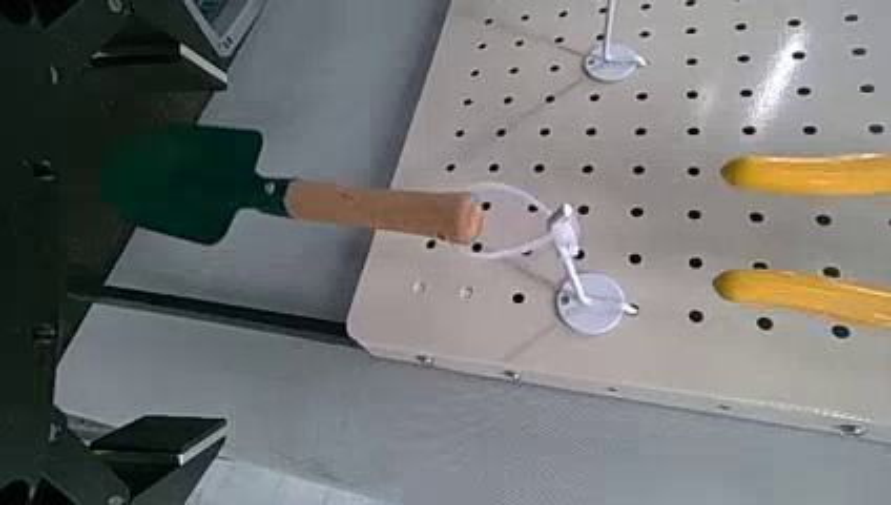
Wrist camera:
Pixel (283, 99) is 0.0 cm above the table.
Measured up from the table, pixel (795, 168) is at 12.7 cm.
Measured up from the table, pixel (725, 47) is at 3.0 cm.
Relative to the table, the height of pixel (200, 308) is 2.2 cm.
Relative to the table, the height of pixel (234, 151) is 12.0 cm.
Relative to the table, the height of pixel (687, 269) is 3.1 cm.
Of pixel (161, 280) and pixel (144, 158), pixel (144, 158) is higher.
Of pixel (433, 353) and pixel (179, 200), pixel (179, 200) is higher.
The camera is 26.3 cm above the table.
